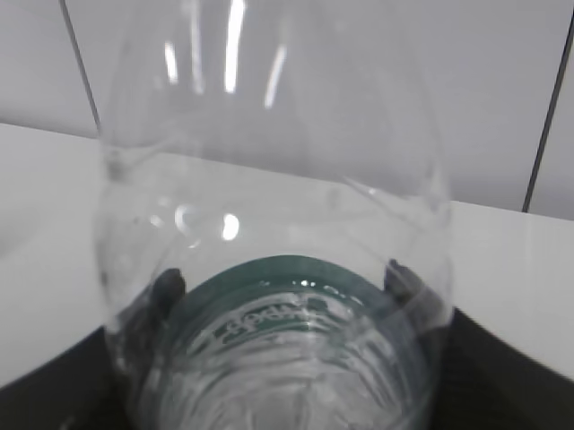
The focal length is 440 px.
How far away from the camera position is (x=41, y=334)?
9.93 inches

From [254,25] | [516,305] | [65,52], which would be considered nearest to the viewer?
[516,305]

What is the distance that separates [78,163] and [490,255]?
36.6cm

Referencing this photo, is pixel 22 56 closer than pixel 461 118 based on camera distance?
No

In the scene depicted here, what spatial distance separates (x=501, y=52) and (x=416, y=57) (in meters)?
0.05

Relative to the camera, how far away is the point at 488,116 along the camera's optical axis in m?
0.29

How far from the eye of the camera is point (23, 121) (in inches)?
19.75

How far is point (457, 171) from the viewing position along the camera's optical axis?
32.6 centimetres

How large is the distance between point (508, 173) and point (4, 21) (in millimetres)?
460

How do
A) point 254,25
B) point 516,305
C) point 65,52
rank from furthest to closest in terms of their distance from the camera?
point 65,52, point 254,25, point 516,305

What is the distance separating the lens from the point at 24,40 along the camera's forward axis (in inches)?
16.61

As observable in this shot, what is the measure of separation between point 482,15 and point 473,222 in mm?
134

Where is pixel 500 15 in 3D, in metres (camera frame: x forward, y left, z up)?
(0.260, -0.124, 0.107)

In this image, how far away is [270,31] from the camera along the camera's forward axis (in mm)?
313

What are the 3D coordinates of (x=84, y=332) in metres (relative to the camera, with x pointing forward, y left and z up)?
(0.250, 0.115, -0.076)

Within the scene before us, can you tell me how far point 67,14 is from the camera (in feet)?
1.26

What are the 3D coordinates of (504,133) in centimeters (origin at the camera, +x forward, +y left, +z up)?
(29.6, -14.4, 4.4)

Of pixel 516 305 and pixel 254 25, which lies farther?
pixel 254 25

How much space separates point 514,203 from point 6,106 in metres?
0.52

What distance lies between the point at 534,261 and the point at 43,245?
332 mm

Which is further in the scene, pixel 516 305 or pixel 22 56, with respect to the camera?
pixel 22 56

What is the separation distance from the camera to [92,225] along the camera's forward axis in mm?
338

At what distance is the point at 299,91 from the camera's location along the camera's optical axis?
1.066 feet
